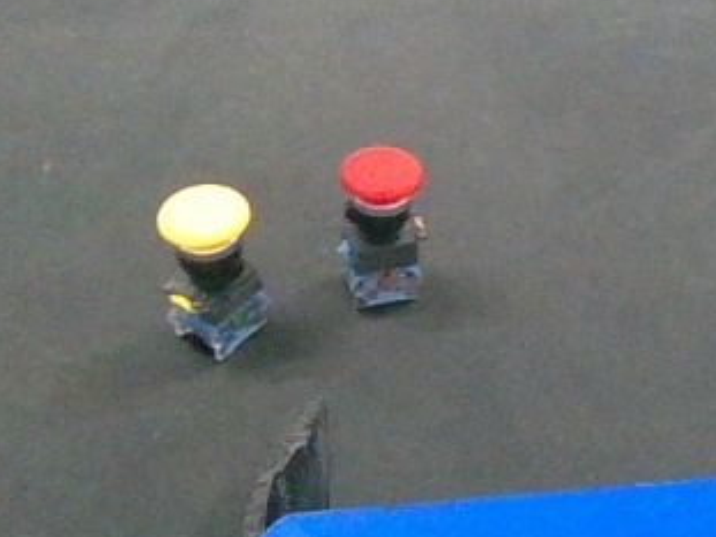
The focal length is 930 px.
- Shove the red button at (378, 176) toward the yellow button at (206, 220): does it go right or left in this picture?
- Left
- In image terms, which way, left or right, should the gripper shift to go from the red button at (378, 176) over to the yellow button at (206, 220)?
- Left
